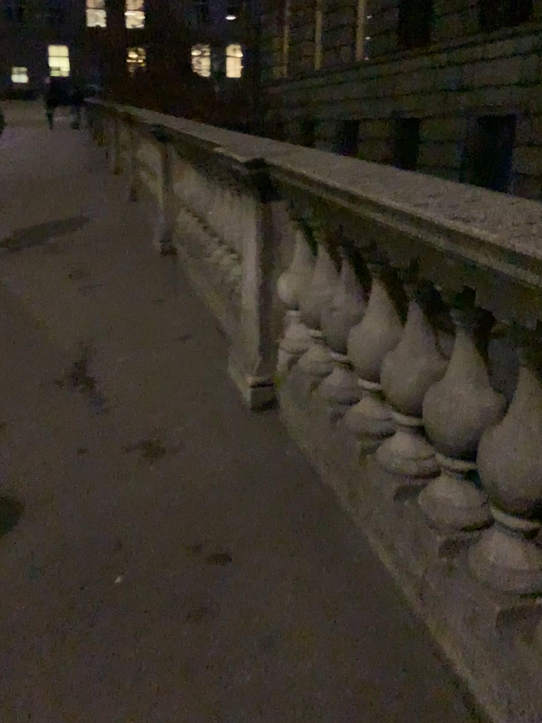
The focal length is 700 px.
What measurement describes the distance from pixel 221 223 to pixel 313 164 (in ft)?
7.03

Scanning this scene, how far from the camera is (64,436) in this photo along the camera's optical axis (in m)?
2.81

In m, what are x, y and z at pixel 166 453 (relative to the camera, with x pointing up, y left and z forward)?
(-0.35, 0.40, 2.69)

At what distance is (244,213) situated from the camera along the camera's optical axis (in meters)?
2.88

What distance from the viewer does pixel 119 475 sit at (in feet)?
8.31

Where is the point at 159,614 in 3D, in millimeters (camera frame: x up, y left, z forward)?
(-668, 296, 1875)

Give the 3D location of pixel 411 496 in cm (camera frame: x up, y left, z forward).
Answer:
(-37, -39, 197)

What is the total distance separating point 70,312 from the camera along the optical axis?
14.1 feet

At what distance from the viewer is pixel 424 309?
6.02ft

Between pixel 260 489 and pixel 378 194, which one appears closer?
pixel 378 194

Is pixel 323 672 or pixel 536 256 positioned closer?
pixel 536 256

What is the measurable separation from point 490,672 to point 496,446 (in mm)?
483

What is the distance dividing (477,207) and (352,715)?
3.68 ft

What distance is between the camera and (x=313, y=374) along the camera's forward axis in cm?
265

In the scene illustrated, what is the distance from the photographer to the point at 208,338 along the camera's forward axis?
3820 millimetres

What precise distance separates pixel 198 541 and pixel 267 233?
4.20 ft

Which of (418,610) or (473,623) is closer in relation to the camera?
(473,623)

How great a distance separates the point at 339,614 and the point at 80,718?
2.24 feet

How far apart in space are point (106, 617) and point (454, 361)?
3.66ft

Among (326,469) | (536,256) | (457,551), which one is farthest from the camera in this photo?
(326,469)

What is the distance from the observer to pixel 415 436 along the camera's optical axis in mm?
1938

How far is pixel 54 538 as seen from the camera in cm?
218

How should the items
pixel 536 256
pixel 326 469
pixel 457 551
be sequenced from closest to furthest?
pixel 536 256 < pixel 457 551 < pixel 326 469
